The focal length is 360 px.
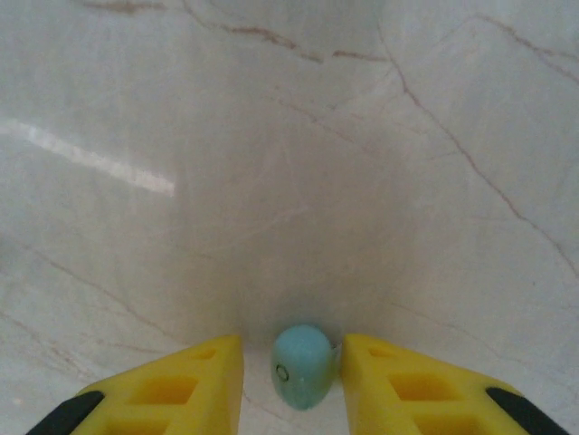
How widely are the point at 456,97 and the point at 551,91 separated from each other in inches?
0.67

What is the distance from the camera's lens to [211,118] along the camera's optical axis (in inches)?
2.63

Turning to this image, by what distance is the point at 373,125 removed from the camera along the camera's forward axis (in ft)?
0.22

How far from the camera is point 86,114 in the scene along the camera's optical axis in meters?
0.07

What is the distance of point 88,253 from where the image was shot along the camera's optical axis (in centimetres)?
8.2

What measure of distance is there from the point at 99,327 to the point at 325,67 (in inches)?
3.34

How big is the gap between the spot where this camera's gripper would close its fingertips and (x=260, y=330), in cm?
1.0

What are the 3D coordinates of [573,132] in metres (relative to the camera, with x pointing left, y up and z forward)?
(-0.055, 0.016, 0.067)

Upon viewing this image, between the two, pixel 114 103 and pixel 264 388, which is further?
pixel 264 388

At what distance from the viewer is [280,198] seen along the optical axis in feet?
0.24

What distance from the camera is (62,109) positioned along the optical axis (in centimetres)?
6.6

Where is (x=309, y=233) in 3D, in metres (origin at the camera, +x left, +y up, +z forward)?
(-0.005, -0.003, 0.079)

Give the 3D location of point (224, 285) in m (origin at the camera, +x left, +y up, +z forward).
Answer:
(0.015, -0.016, 0.086)

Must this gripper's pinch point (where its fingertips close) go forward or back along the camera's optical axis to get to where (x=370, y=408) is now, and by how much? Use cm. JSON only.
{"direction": "back", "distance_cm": 2.9}

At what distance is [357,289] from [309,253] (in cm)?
1.6

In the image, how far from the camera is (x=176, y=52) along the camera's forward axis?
0.06m

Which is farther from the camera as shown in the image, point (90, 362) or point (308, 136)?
point (90, 362)

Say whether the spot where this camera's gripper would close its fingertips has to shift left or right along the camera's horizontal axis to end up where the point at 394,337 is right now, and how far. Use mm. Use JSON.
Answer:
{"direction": "right", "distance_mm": 28}

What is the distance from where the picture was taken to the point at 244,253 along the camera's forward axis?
8.2cm

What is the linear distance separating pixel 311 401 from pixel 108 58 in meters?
0.09

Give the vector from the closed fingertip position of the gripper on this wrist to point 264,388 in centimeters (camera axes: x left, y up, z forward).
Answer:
(0.8, -1.5, 1.2)

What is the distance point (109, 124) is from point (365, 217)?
5.5cm

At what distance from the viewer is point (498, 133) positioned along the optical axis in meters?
0.07

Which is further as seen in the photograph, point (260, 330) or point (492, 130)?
point (260, 330)

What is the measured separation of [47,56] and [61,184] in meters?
0.03
